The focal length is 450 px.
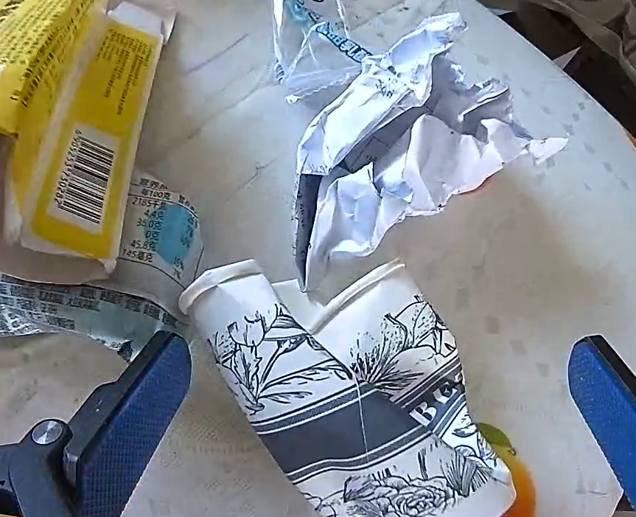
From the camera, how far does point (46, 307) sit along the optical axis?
118 millimetres

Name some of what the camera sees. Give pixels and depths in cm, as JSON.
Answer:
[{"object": "crushed paper cups", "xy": [358, 409], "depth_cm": 10.2}]

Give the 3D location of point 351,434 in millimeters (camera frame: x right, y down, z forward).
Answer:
(7, 41, 101)

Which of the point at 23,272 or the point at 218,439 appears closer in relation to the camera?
the point at 23,272

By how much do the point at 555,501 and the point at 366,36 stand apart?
9.03 inches

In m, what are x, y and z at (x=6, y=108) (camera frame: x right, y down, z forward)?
(-0.080, -0.034, 0.090)

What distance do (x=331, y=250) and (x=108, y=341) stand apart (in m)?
0.076

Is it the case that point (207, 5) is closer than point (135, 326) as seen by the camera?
No

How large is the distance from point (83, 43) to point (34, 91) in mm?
43

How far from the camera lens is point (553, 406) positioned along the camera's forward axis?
0.158 m

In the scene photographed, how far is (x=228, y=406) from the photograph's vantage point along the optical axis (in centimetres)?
13.9

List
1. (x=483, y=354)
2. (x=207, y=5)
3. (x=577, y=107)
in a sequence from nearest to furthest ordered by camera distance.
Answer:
(x=483, y=354), (x=207, y=5), (x=577, y=107)

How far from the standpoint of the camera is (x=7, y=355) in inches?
4.99

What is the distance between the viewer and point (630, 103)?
0.430 metres

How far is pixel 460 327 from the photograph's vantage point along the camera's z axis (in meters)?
0.163

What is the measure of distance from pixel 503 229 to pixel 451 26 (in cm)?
9.0

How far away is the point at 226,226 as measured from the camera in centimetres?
15.9

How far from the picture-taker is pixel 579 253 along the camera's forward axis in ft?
0.611
